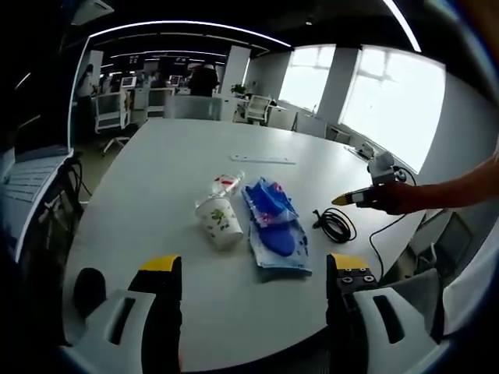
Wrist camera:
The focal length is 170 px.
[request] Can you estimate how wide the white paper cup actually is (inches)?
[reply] 2.4 inches.
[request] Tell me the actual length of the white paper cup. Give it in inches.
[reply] 3.6 inches.
